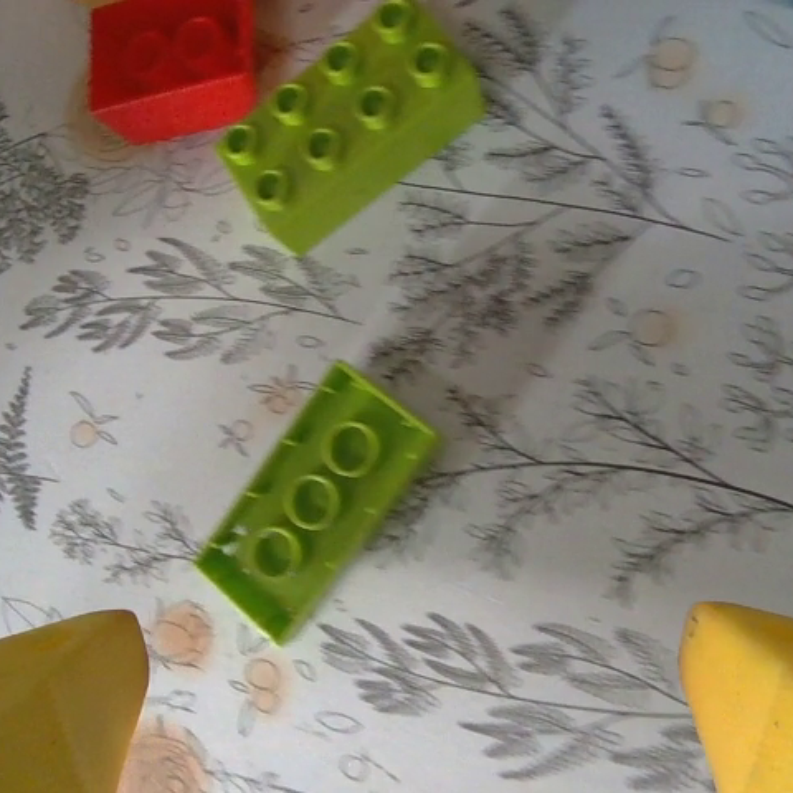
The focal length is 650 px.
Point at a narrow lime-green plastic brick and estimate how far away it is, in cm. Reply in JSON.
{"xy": [316, 496], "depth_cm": 15.8}
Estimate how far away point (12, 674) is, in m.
0.071
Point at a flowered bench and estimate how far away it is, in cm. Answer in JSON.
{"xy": [666, 248], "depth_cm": 15.4}
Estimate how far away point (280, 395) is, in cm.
17.5
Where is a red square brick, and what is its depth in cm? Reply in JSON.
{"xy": [174, 58], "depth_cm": 17.2}
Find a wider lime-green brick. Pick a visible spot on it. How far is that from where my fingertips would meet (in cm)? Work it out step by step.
Where the fingertips would meet: at (414, 641), depth ≈ 9.3 cm
Wider lime-green brick: at (352, 119), depth ≈ 15.7 cm
Forward = object depth - fingertip depth = 15.7 - 9.3 = 6.4 cm
Right of the fingertips ≈ -1.4 cm
Down from the fingertips ≈ -10.3 cm
Distance = √(forward² + right² + down²) = √(6.4² + (-1.4)² + (-10.3)²) = 12.2 cm
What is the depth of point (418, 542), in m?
0.161
